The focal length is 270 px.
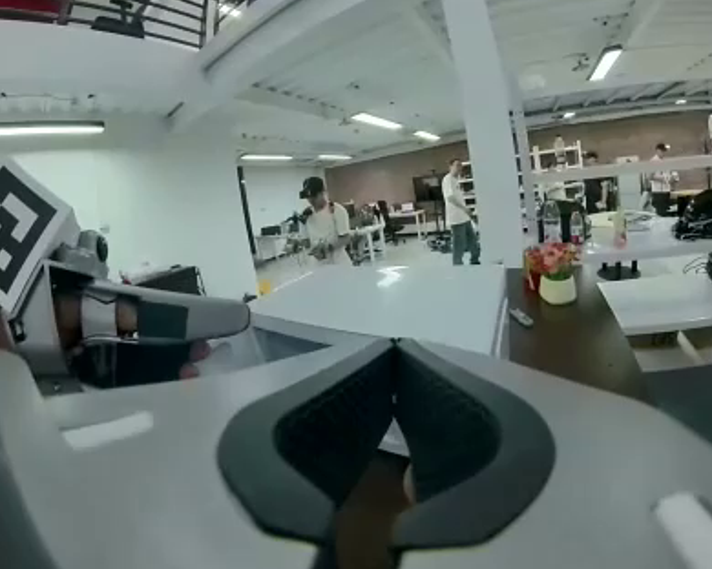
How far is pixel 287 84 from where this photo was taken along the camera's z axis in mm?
2522

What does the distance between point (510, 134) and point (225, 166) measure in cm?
376.8

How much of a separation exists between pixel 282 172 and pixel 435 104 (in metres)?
3.15

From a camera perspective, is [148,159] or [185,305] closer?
[185,305]

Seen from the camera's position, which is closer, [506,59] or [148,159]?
[506,59]

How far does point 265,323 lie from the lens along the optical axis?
480 mm

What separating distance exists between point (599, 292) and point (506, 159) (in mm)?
677

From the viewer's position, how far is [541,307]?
73.2cm

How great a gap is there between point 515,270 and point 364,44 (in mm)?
2269

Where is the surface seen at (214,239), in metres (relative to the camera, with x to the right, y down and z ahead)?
(-1.914, -0.529, 3.584)

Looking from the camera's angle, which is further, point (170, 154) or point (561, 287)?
point (170, 154)

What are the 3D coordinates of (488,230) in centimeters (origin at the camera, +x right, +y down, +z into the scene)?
(61.0, -23.2, 116.5)

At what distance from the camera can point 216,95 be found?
2.05m

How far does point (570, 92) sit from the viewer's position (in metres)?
0.78

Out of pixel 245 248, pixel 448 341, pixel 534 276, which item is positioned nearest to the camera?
pixel 448 341

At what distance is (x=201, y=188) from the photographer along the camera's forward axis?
332.3 cm

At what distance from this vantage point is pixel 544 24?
52.28 inches

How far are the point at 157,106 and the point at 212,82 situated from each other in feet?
3.69

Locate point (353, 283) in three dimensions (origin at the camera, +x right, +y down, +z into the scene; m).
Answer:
(-0.006, -0.001, 0.546)

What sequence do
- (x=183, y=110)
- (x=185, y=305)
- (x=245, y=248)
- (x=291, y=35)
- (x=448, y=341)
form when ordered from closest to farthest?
(x=185, y=305), (x=448, y=341), (x=291, y=35), (x=183, y=110), (x=245, y=248)

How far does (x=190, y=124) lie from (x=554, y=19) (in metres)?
4.27

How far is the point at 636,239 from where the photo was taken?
0.97 m

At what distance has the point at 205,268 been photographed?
3.52 meters
